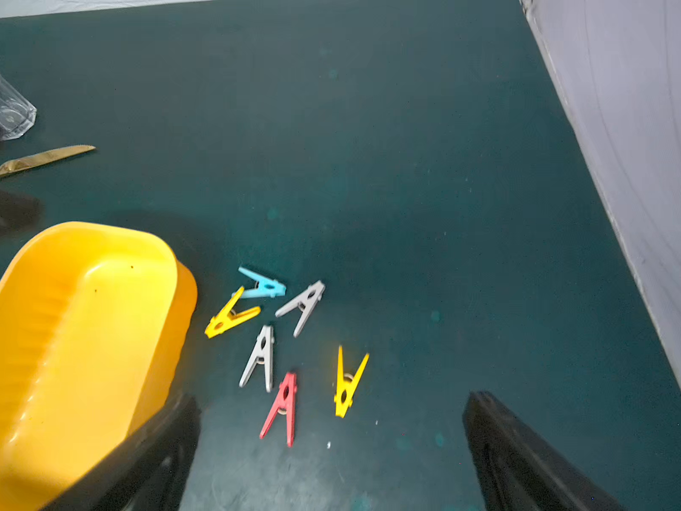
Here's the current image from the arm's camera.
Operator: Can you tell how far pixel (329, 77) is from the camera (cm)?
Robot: 42.1 centimetres
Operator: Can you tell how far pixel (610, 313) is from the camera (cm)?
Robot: 31.8 centimetres
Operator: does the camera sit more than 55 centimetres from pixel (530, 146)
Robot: no
